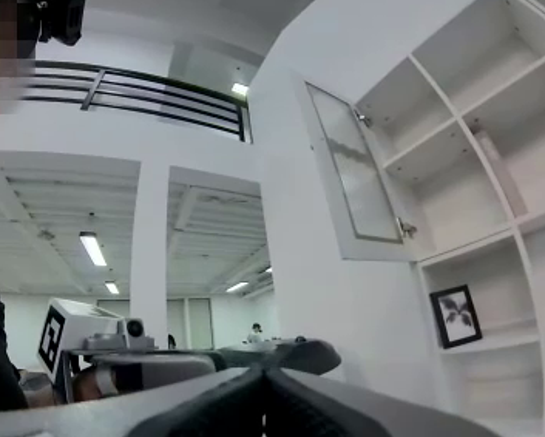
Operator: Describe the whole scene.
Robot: A low, tilted view shows a white indoor space with a black railing on an upper level and lit ceiling lights beyond wide openings. On the right, a white shelving unit has an open glass-panelled door and a framed picture on one shelf. Dark gripper parts and a white box with a black-and-white marker appear toward the bottom.
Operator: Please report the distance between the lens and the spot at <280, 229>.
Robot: I'd estimate 170cm.
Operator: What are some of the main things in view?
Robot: Shelves, open cabinet door, framed picture, railing, ceiling lights
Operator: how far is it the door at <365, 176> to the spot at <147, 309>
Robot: About 129cm apart.
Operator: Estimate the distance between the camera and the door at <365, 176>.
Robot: It's 65cm away.
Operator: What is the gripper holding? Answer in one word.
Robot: Nothing
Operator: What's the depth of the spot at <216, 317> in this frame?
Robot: I'd say 463cm.
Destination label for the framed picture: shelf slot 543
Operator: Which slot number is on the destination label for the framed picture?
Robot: Shelf slot 543
